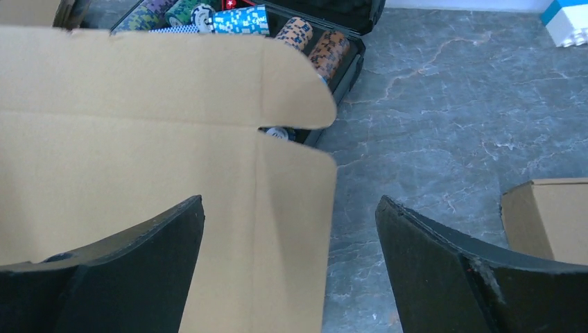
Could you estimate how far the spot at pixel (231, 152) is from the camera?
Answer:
About 211 mm.
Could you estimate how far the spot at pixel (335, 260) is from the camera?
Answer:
About 326 mm.
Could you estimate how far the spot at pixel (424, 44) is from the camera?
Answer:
About 429 mm.
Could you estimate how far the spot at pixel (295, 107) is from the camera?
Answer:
About 190 mm.
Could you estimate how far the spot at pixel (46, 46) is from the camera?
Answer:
About 207 mm.
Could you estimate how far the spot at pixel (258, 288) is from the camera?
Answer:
About 231 mm.
